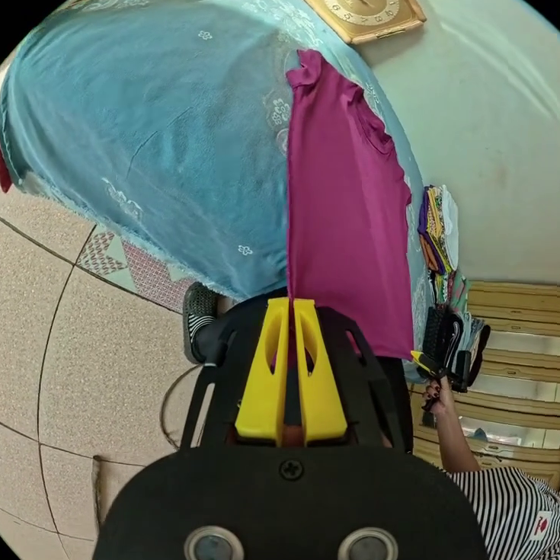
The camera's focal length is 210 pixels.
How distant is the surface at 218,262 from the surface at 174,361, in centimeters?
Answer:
About 54.7 cm, straight-line.
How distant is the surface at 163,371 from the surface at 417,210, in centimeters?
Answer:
About 133.7 cm, straight-line.
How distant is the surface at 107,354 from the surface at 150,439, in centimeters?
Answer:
About 39.0 cm, straight-line.
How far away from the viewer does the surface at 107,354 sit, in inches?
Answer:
It's about 22.0 in away.
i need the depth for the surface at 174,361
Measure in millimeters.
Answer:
It's about 714 mm away.
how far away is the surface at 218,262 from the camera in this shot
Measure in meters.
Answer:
0.388 m from the camera.
